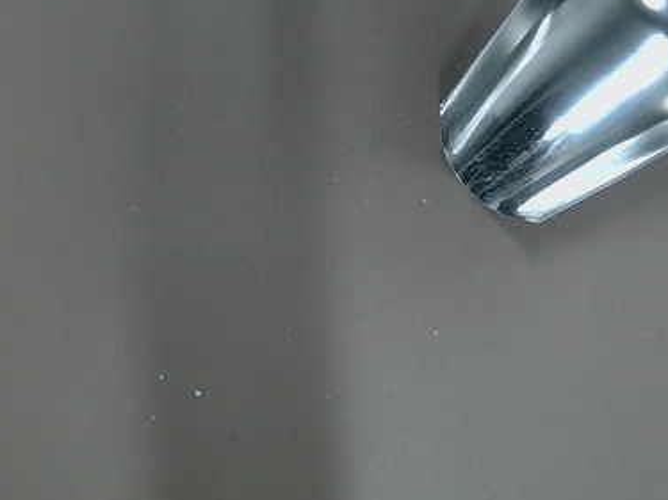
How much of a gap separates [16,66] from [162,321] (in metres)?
0.143

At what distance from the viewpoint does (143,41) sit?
15.84 inches

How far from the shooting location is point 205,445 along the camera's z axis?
407 millimetres

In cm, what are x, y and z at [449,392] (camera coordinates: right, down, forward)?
(5.5, 6.8, 39.3)

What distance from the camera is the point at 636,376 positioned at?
38.2 centimetres

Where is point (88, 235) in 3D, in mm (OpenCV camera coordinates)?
(-119, -7, 409)

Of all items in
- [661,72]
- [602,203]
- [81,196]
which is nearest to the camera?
[661,72]

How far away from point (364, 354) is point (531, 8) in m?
0.177

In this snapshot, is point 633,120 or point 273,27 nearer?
point 633,120

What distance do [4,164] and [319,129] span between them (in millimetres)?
156

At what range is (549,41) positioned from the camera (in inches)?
14.00

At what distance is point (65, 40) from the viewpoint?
1.334 ft

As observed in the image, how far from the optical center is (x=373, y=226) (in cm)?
39.4

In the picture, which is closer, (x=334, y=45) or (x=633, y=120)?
(x=633, y=120)

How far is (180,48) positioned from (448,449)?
23.2cm

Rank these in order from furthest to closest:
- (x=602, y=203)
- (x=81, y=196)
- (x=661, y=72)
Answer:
(x=81, y=196)
(x=602, y=203)
(x=661, y=72)

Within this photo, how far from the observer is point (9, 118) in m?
0.411

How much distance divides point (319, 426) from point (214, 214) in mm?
114

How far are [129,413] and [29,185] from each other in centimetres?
12.1

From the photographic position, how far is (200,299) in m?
0.404

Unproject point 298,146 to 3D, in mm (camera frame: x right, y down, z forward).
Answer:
(-17, -50, 396)

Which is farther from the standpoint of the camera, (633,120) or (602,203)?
(602,203)

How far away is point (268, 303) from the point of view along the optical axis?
401 millimetres
